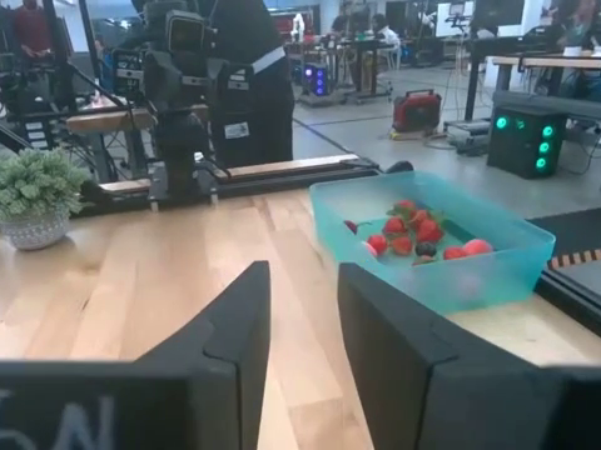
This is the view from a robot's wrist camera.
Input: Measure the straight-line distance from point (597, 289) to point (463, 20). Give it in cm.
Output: 312 centimetres.
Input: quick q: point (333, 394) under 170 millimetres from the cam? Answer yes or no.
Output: No.
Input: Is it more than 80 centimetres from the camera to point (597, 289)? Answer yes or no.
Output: Yes.
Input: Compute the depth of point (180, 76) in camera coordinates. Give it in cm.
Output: 48 centimetres.
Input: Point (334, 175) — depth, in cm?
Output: 79 centimetres.
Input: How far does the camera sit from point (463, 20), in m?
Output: 4.05 metres.
